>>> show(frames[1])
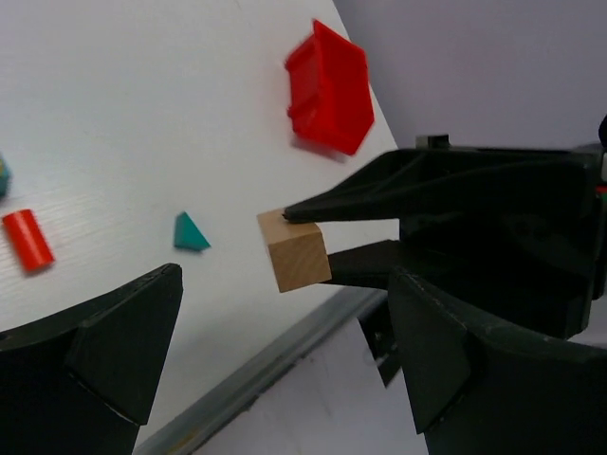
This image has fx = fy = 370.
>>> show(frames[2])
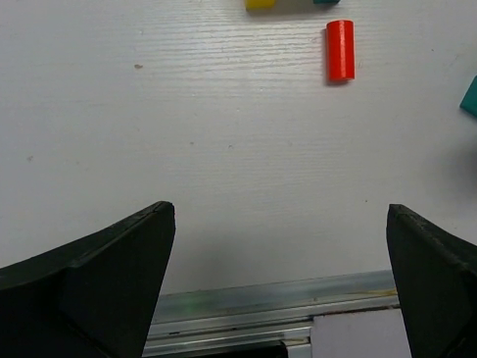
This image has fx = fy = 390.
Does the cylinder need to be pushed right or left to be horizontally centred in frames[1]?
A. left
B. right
B. right

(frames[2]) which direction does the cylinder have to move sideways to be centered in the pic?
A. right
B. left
B. left

